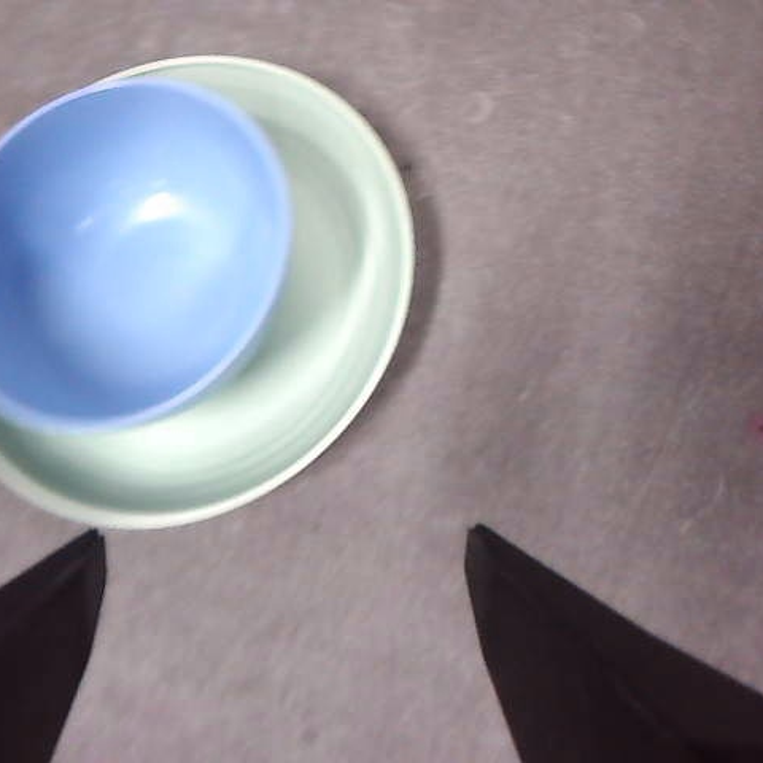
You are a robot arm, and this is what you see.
what correction lines the end effector up with the blue bowl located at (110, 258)? horizontal and vertical
Give it in centimetres. Reply in plain English.
Needs 8.0 centimeters left and 0.5 centimeters up to point at the blue bowl.
Which way is the green plate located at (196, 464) from the fingertips, left or right, and how far in centimetres? Answer in a sentence.
I'd say 3.7 centimeters left.
How far must the end effector move forward until its tips are level with the green plate in centimetres? Tell me briefly.
Looks like 15.5 centimeters.
How far ahead of the fingertips is the blue bowl, measured along the gripper's pointing direction in centimetres? Tell me briefly.
Approximately 22.2 centimeters.
